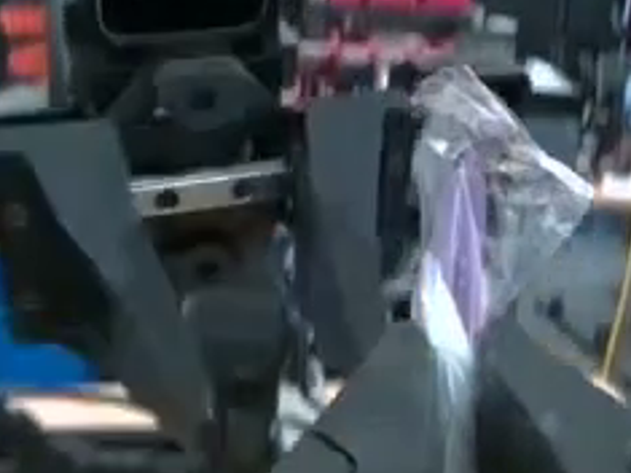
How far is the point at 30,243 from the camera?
0.200 meters

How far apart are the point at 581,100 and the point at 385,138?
7.142 ft

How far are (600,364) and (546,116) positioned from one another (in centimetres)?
115.7

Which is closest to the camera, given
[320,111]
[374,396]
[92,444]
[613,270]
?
[374,396]

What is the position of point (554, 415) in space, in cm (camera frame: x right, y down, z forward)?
(2.1, 1.6, 7.6)

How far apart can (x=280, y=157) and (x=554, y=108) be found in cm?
211.1

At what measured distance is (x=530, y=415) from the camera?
77 mm

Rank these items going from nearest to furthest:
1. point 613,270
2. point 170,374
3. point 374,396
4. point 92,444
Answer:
point 374,396 → point 170,374 → point 92,444 → point 613,270

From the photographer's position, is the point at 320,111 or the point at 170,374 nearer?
the point at 170,374

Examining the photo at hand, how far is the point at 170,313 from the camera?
0.178 m

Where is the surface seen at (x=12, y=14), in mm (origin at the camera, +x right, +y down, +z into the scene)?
(-865, -635, 2502)

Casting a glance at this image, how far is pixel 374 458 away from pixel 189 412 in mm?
104

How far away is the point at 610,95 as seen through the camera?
2.870 metres

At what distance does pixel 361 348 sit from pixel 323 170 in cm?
5.0

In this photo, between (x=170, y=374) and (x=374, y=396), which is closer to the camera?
(x=374, y=396)

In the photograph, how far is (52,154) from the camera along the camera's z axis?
19.5 centimetres

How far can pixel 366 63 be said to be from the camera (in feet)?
7.094

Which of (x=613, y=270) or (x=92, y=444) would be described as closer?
(x=92, y=444)

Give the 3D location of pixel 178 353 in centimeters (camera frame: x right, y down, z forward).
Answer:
(-2.6, 2.3, 17.2)

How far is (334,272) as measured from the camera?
18.8cm

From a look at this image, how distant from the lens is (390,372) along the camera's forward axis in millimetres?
87

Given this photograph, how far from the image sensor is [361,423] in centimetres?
7.6
